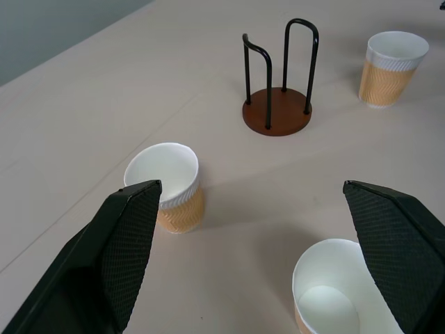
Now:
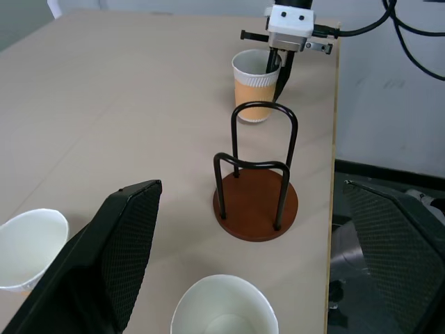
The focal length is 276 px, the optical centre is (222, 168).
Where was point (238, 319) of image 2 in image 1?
[337, 294]
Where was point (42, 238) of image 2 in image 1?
[164, 171]
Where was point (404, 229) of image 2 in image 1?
on the gripper
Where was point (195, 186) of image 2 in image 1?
[303, 157]
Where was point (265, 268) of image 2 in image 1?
hidden
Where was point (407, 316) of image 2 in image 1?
on the gripper
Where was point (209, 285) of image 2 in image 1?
[328, 249]
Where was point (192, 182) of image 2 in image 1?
[301, 153]
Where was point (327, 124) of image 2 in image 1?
out of view
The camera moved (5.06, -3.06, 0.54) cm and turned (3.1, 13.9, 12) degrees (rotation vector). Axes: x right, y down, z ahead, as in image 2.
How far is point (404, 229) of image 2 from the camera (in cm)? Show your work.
Match in image 1: it moves with the camera, so can't triangulate
Depth ≈ 7.0 cm
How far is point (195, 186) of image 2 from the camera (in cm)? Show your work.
Match in image 1: (303, 157)
Lens distortion: small
Without the rotation = (303, 157) rotated by (-3.1, -13.9, -12) degrees = (232, 163)
Disparity in x = 232 - 195 = 37 px
Pixels from centre = 232 - 222 = 10 px
Depth = (focal length * move right - pixels from centre * move ahead) / disparity = (276 * 5.06 - 10 * 0.54) / 37 = (1396.56 - 5.4) / 37 = 1391.16 / 37 = 37.6 cm
